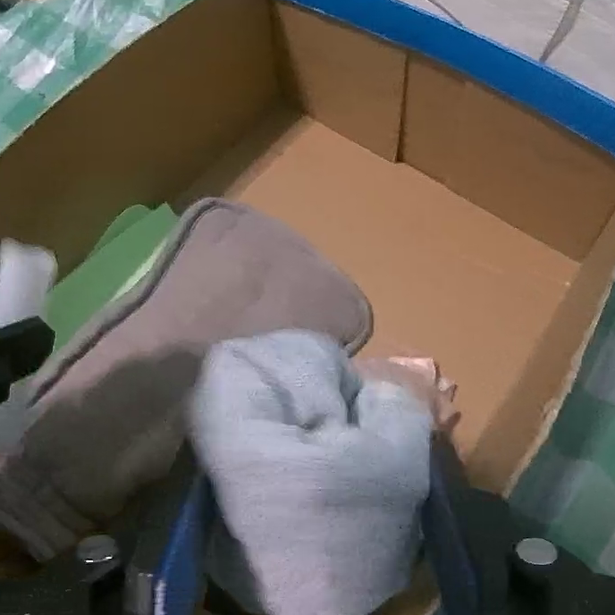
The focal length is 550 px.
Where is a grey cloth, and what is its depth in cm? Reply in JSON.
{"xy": [316, 457], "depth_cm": 9.9}
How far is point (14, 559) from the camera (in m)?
0.19
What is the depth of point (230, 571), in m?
0.11
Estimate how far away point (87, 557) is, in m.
0.07
